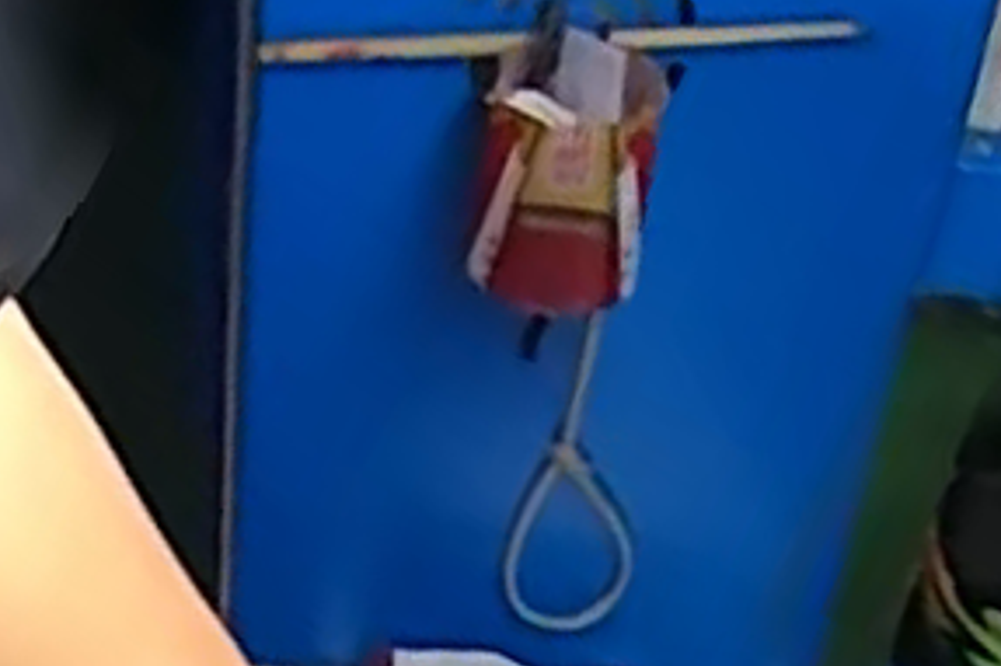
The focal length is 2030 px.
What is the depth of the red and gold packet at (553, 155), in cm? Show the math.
Edges: (588, 31), (538, 317)
Real size ≈ 11.2 cm
Apparent size = √((588 - 538)² + (317 - 31)²) = 290 px
Depth = focal length · real size / apparent size = 2030 · 11.2 / 290 = 78.4 cm
